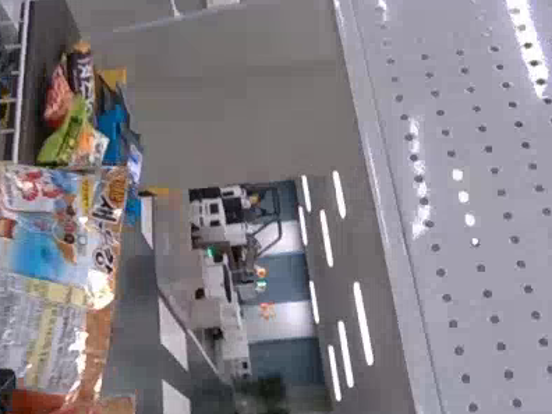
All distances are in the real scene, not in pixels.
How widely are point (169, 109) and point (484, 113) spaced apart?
178.2 cm

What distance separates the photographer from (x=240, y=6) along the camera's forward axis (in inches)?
74.12

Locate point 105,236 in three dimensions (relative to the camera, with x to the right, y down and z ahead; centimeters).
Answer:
(-10.8, 1.9, 34.0)

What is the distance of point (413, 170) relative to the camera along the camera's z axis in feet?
1.222

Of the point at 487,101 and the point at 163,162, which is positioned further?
the point at 163,162

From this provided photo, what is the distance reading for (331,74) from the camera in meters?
2.011

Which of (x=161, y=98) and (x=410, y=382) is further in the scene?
(x=161, y=98)

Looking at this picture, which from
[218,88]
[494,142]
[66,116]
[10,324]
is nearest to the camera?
[10,324]

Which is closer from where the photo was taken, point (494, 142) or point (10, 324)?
point (10, 324)

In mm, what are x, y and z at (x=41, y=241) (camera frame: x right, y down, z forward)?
(-134, 20, 303)

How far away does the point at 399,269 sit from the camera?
345 millimetres

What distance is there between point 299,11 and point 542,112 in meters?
1.656

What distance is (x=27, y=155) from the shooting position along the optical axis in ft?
3.563

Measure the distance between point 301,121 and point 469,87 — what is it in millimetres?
1801

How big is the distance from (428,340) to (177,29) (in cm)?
175.9

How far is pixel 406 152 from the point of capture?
378mm

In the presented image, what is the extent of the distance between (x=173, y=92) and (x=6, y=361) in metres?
1.811

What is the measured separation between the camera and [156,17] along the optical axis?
1858mm

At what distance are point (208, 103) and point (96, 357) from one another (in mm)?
1813

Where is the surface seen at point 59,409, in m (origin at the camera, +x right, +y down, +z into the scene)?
(-0.117, 0.110, 0.284)

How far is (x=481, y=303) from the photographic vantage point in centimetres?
33.8

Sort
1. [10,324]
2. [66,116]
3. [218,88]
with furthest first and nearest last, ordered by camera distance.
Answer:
[218,88] → [66,116] → [10,324]

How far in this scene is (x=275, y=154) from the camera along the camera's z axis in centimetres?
231.9
